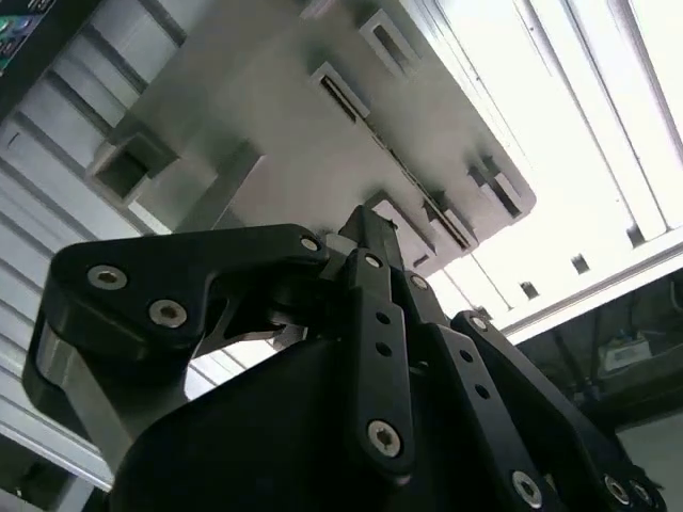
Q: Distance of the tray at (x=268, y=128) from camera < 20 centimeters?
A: No
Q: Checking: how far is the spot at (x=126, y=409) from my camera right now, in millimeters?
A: Around 67 millimeters.
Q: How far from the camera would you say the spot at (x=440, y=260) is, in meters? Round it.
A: It's about 0.30 meters away.
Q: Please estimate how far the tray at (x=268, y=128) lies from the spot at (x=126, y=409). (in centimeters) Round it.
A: ~22 centimeters
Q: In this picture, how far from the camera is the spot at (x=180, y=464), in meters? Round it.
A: 0.06 meters, roughly.
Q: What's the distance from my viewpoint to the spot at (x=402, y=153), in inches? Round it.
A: Roughly 10 inches.
